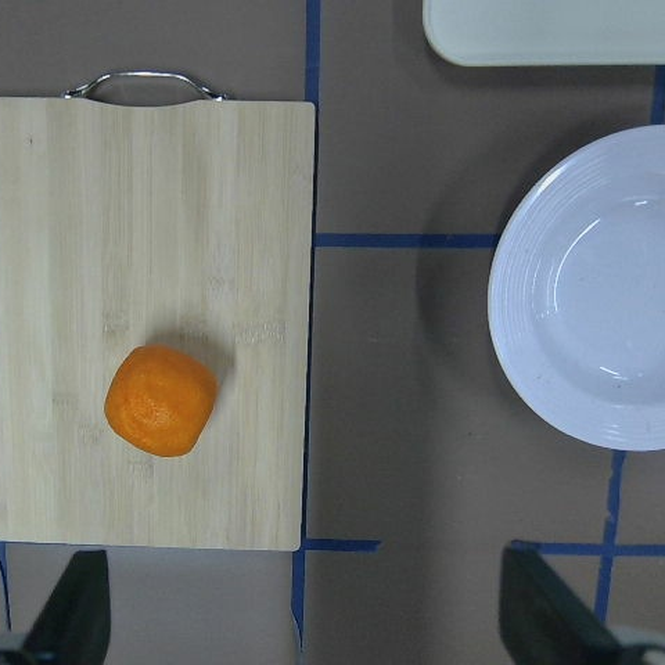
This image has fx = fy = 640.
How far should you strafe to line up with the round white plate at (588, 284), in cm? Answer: For the round white plate at (588, 284): 22.9 cm right.
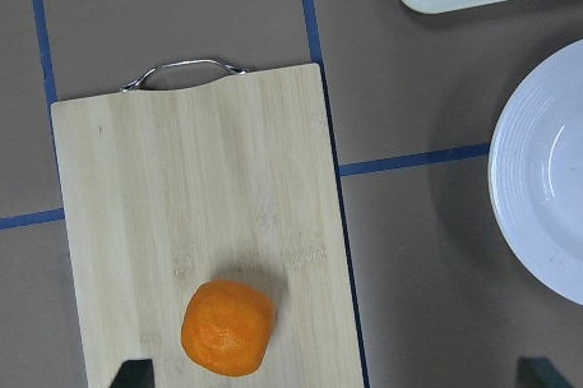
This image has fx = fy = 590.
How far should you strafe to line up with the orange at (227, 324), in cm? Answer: For the orange at (227, 324): 5.7 cm left.
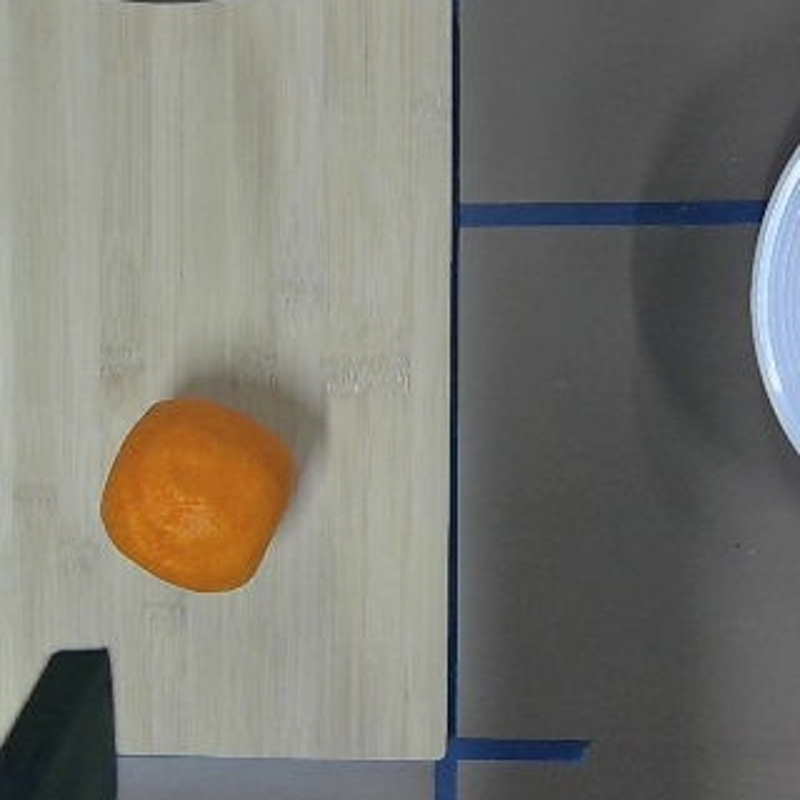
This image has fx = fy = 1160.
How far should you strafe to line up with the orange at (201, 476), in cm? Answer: For the orange at (201, 476): 7.7 cm left.
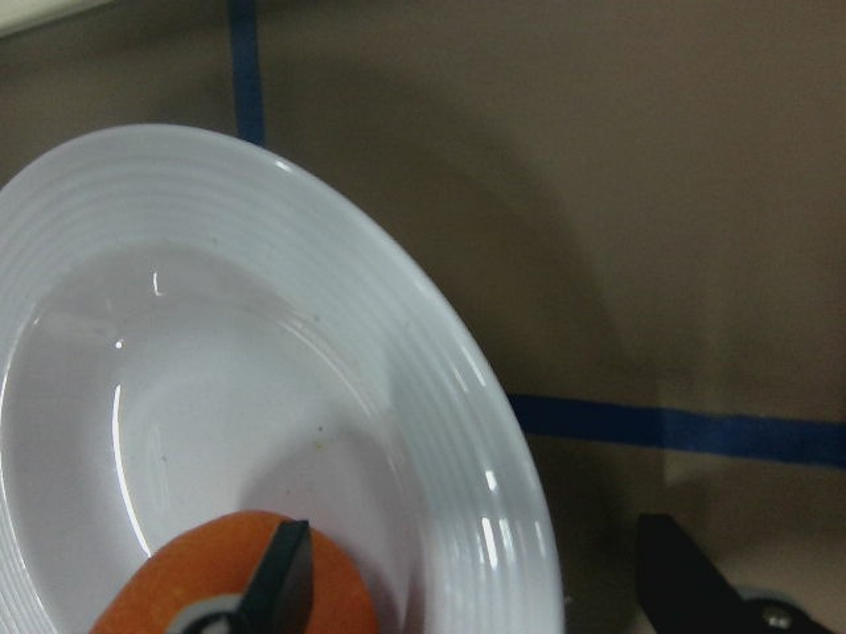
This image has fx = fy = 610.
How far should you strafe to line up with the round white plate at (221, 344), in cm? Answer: For the round white plate at (221, 344): 7.2 cm left.
